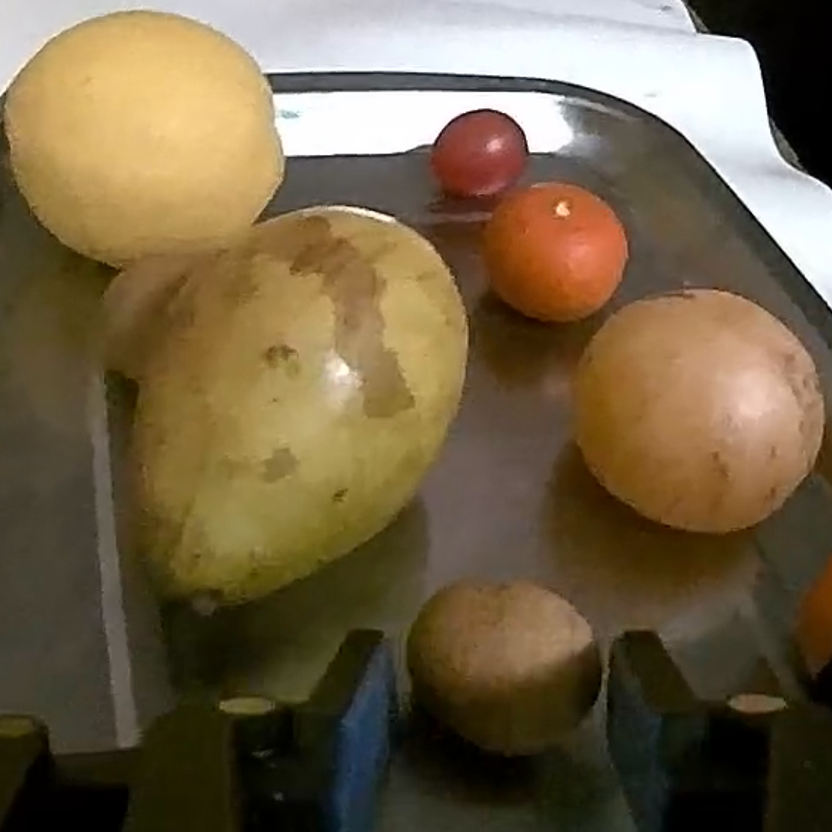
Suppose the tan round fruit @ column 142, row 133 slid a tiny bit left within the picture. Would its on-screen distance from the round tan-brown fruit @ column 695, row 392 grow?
yes
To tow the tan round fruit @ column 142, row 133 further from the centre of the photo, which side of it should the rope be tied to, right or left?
left
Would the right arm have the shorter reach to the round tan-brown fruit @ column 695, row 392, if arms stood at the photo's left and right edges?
yes
